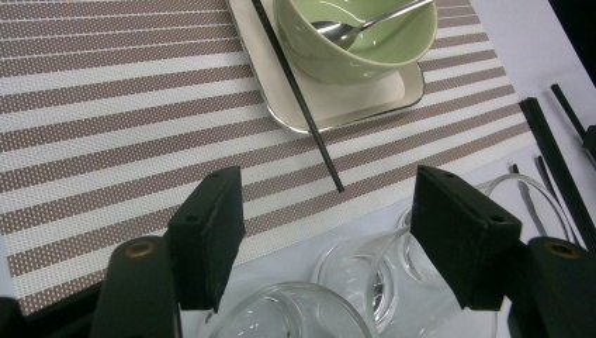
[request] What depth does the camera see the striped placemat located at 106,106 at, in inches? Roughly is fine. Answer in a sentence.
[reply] From where the picture was taken, the striped placemat located at 106,106 is about 8 in away.
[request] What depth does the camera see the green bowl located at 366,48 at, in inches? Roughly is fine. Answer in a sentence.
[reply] From where the picture was taken, the green bowl located at 366,48 is about 10 in away.
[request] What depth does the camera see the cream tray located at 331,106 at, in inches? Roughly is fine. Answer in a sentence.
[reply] From where the picture was taken, the cream tray located at 331,106 is about 10 in away.
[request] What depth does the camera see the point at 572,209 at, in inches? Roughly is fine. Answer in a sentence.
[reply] From where the picture was taken, the point at 572,209 is about 13 in away.
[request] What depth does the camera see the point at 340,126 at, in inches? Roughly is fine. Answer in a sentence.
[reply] From where the picture was taken, the point at 340,126 is about 9 in away.
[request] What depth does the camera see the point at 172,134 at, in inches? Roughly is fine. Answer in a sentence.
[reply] From where the picture was taken, the point at 172,134 is about 8 in away.
